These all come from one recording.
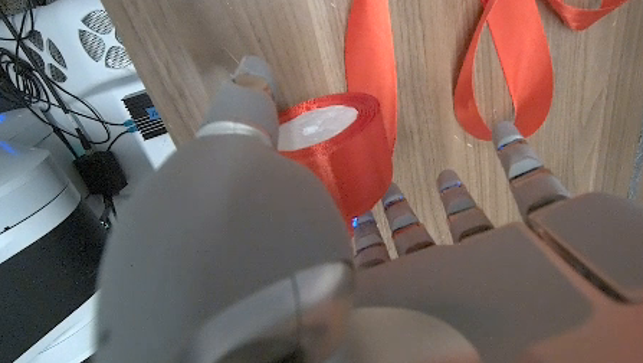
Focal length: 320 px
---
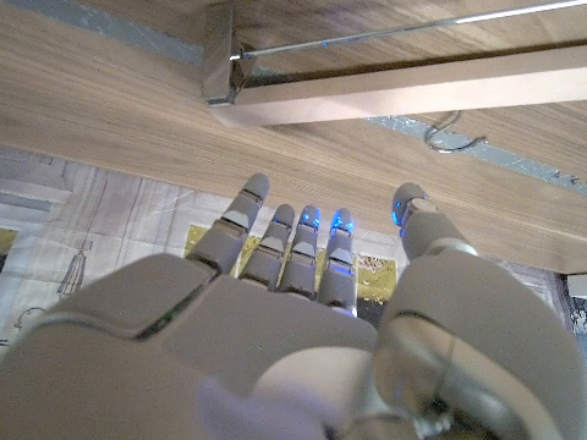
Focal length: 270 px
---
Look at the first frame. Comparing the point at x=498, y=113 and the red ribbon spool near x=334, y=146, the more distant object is the point at x=498, y=113.
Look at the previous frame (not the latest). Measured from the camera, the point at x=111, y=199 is 83.2 centimetres away.
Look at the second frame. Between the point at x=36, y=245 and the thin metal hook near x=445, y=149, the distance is 48.7 centimetres.
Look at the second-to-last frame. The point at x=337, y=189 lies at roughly 16.7 centimetres from the camera.
